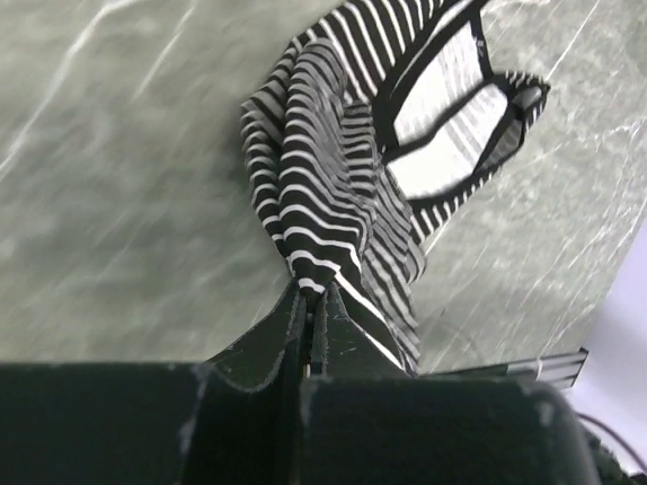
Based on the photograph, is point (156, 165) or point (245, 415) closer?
point (245, 415)

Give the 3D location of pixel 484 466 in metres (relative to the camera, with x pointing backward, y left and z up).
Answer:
(-0.029, -0.011, -0.015)

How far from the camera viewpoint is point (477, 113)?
32.7 cm

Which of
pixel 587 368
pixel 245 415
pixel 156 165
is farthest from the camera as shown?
pixel 587 368

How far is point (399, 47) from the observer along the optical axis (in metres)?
0.27

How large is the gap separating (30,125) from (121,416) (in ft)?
0.67

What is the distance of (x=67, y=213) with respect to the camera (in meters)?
0.21

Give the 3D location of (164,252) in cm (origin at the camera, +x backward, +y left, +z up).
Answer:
(-24.6, 8.8, -0.5)

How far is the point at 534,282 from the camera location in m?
0.52

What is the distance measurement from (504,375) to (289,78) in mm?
499

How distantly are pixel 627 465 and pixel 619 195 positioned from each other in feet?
1.44

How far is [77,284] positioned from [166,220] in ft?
0.18

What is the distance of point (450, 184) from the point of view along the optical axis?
329 mm

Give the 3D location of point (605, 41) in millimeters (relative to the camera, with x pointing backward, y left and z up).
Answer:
(-417, -276, 197)

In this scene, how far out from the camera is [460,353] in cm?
48.4

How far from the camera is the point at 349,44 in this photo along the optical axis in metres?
0.25

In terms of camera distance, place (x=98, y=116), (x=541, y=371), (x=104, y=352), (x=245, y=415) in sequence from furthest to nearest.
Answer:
1. (x=541, y=371)
2. (x=104, y=352)
3. (x=98, y=116)
4. (x=245, y=415)

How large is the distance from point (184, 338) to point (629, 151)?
57.1cm

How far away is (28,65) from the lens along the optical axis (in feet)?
0.60

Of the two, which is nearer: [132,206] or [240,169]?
[132,206]

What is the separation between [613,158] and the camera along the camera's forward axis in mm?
522

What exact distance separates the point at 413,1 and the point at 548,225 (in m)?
0.33

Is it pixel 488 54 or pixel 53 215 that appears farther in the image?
pixel 488 54
